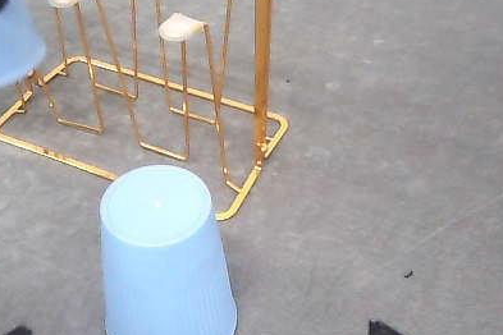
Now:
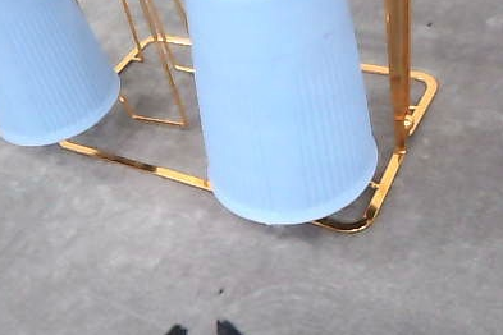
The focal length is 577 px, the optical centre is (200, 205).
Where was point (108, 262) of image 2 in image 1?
[33, 229]
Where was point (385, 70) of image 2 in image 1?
[252, 110]
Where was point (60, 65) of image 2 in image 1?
[12, 73]
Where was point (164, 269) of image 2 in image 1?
[79, 236]
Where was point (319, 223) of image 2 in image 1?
hidden
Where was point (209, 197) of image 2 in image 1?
hidden
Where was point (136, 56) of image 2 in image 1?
[62, 71]
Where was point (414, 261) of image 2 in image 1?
[258, 241]
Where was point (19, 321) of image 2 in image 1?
out of view
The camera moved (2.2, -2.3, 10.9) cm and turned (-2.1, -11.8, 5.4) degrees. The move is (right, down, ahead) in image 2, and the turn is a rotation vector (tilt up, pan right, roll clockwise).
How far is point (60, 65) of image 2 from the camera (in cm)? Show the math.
In image 1: (12, 73)
Lens distortion: small
Without the rotation = (12, 73) rotated by (2.1, 11.8, -5.4) degrees = (124, 69)
Disparity in x = 124 - 60 = 64 px
Pixels from centre = 124 - 200 = -76 px
Depth = (focal length · move right - pixels from centre · move ahead) / disparity = (577 · 2.2 - (-76) · 10.9) / 64 = (1269.4 - (-828.4)) / 64 = 2097.8 / 64 = 32.8 cm
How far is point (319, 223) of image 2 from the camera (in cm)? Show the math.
In image 1: hidden, so can't triangulate
Depth by eye ≈ 30.8 cm
